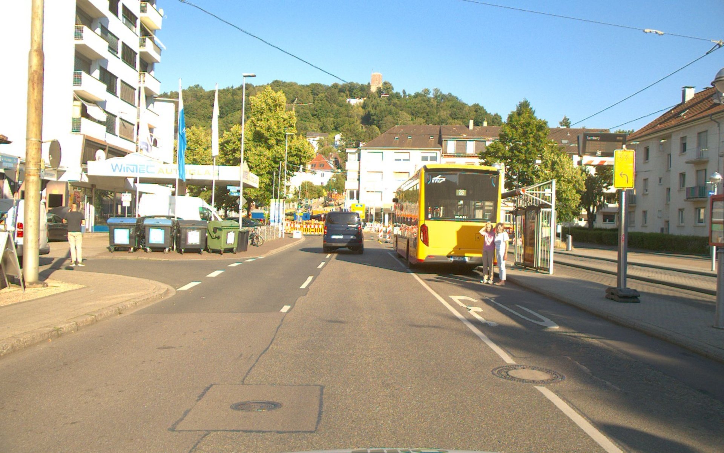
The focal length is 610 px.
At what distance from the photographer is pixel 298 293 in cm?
1335

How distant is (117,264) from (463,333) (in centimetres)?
1520

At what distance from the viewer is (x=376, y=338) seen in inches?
329

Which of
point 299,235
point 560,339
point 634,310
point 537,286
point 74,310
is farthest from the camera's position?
point 299,235

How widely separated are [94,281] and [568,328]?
37.1 feet

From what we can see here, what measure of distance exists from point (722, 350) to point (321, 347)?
4.93 meters

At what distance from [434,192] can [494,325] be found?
355 inches

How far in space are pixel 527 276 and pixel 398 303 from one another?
22.0 ft

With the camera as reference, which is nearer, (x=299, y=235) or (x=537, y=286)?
(x=537, y=286)

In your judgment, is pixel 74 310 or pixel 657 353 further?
pixel 74 310

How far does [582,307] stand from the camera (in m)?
11.9

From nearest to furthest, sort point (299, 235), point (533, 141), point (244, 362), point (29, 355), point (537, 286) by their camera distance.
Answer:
point (244, 362) < point (29, 355) < point (537, 286) < point (299, 235) < point (533, 141)

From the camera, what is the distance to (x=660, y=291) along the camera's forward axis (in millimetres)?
15553

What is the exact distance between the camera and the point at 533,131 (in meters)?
56.0

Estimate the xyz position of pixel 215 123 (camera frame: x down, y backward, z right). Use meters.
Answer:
(-4.45, -28.69, -7.16)

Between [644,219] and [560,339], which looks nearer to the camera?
[560,339]

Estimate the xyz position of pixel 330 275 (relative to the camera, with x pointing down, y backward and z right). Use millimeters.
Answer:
(1457, -17847, -1086)

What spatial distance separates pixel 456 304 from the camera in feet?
39.8

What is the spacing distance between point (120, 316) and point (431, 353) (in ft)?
19.6

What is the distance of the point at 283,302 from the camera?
38.9 ft

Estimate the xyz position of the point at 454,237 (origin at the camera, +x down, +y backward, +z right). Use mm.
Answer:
(412, -18400, 2621)

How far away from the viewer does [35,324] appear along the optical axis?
8.72 metres

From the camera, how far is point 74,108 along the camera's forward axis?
121ft
